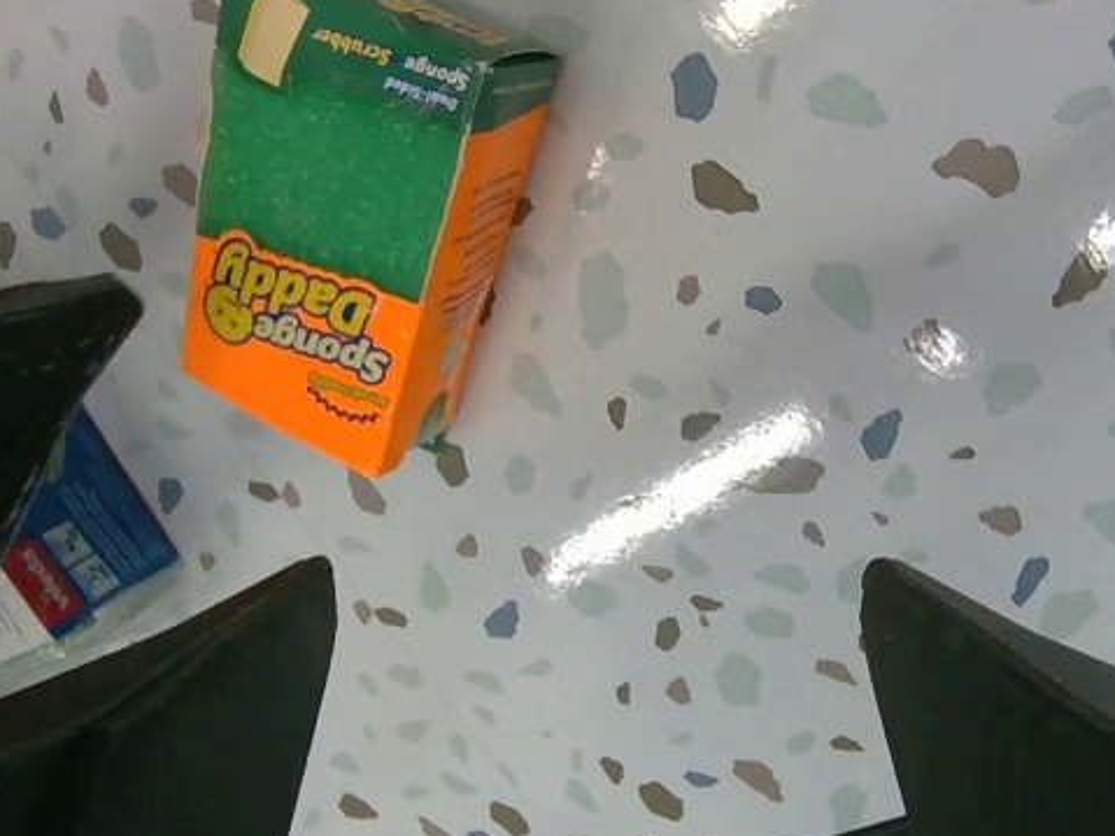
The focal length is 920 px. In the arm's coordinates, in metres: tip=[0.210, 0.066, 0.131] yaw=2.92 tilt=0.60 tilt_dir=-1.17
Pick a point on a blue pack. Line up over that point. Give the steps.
Blue pack: at (64, 539)
Going straight down, the gripper lands at: (765, 376)
Gap right in the picture ≈ -0.242 m
Gap up in the picture ≈ -0.077 m
Picture right, in the arm's axes = (cos(yaw), sin(yaw)) = (cos(2.92), sin(2.92)) = (-0.976, 0.220)
Picture up, in the arm's axes = (-sin(yaw), cos(yaw)) = (-0.220, -0.976)
Move = gap right · picture right + gap up · picture up = -0.242 · (-0.976, 0.220) + (-0.077) · (-0.220, -0.976) = (0.253, 0.022) m
New position = tip + move = (0.210, 0.066) + (0.253, 0.022) = (0.463, 0.088) m
Length of the move = √(0.253² + 0.022²) = 0.254 m
Lined up already (within 0.02 m)? 0.254 ≥ 0.02, so no
